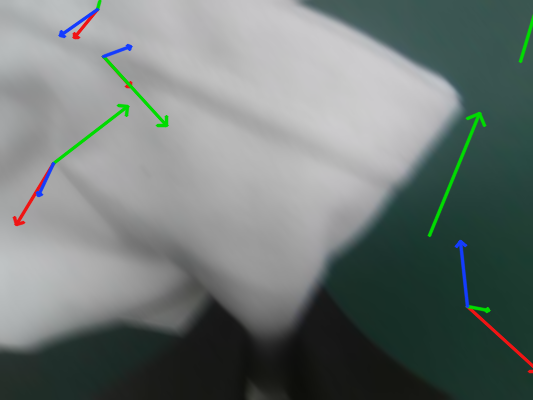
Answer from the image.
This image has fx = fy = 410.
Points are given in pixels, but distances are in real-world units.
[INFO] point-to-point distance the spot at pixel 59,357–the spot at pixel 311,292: 14.8 cm.
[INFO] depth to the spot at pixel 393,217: 17.1 cm.
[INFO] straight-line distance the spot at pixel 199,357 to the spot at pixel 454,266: 14.4 cm.
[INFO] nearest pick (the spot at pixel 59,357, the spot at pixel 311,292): The spot at pixel 311,292.
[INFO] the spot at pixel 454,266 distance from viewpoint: 18.1 cm.
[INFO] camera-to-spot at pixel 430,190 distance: 16.8 cm.
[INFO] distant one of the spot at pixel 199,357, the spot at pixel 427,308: The spot at pixel 427,308.
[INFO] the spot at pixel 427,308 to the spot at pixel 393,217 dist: 5.0 cm.
